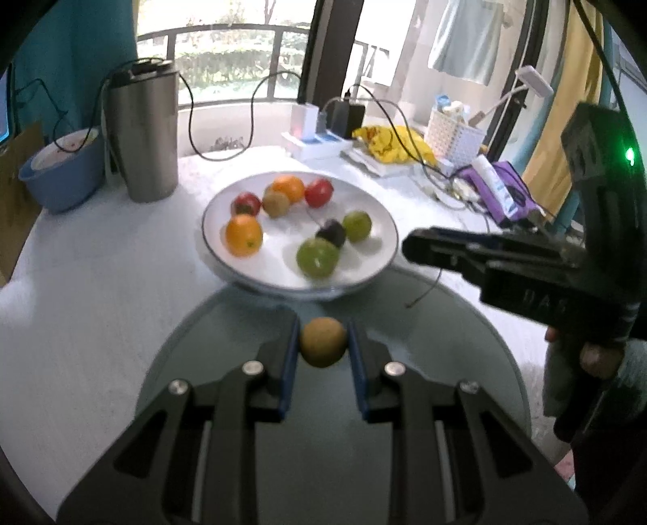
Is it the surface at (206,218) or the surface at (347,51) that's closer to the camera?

Looking at the surface at (206,218) and the surface at (347,51), what sits nearer the lens is the surface at (206,218).

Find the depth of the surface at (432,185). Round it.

The surface at (432,185) appears at a camera distance of 38 centimeters.

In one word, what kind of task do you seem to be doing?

Sorting

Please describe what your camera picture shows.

A black gripper holds a small round brown item above a glass disc on a white surface, with a plate of colorful fruit ahead and a window behind.

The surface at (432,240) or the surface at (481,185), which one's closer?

Of the surface at (481,185) and the surface at (432,240), the camera is closer to the surface at (432,240).

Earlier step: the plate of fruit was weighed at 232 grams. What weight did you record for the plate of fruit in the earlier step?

The recorded weight was 232 grams.

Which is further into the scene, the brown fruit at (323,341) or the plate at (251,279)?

Checking the brown fruit at (323,341) against the plate at (251,279), the farther from the camera turns out to be the plate.

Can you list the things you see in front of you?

I see a white plate of colorful fruit, a small brown ball-shaped item, a round glass disc, a metal canister, a blue bowl, a white basket, cables and a purple item.

